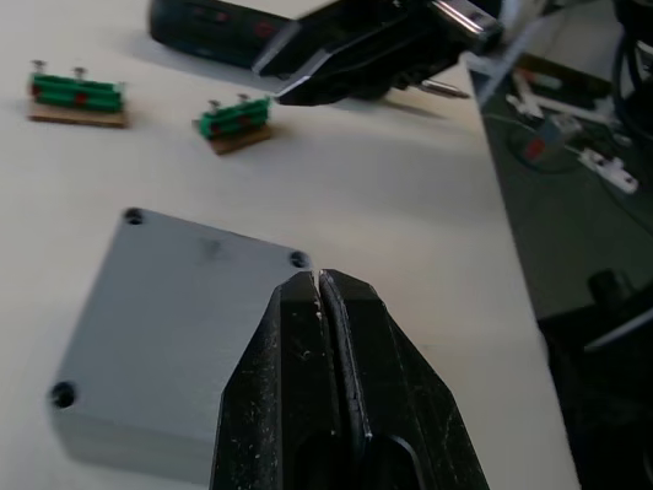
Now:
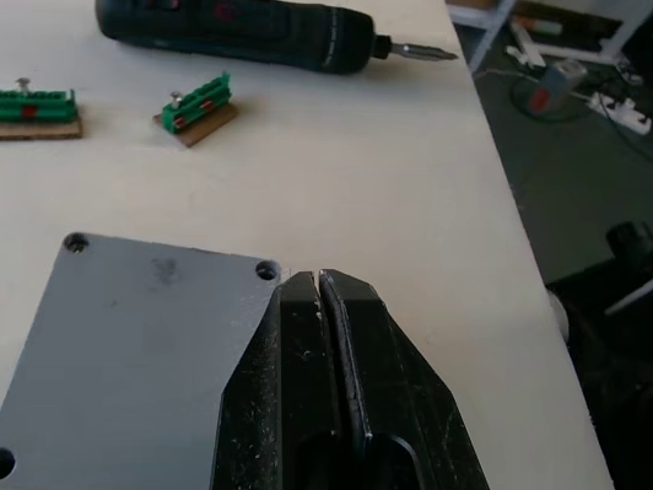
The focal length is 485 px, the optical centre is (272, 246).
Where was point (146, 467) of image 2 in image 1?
[189, 414]
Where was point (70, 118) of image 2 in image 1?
[117, 109]
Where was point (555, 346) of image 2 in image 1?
[539, 369]
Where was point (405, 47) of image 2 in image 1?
[424, 82]
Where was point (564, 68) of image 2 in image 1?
[559, 121]
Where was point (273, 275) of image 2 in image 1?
[302, 265]
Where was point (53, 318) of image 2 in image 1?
[113, 279]
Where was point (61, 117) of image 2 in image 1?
[110, 107]
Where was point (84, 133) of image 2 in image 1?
[127, 124]
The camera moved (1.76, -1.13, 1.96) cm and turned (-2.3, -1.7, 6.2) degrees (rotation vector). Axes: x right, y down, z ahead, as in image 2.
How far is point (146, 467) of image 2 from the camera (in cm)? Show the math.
In image 1: (189, 414)
Lens distortion: small
Corrected for the turn = (189, 414) rotated by (2.3, 1.7, -6.2) degrees = (222, 399)
Parallax in x = 222 − 146 = 76 px
Pixels from centre = 222 − 272 = -50 px
Depth = (focal length × move right − pixels from centre × move ahead) / parallax = (485 × 1.76 − (-50) × 1.96) / 76 = (853.6 − (-98)) / 76 = 951.6 / 76 = 12.5 cm
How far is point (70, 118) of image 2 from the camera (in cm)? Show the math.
In image 1: (117, 109)
Lens distortion: small
Corrected for the turn = (117, 109) rotated by (2.3, 1.7, -6.2) degrees = (116, 106)
Parallax in x = 116 − 70 = 46 px
Pixels from centre = 116 − 272 = -156 px
Depth = (focal length × move right − pixels from centre × move ahead) / parallax = (485 × 1.76 − (-156) × 1.96) / 46 = (853.6 − (-305.76)) / 46 = 1159.36 / 46 = 25.2 cm
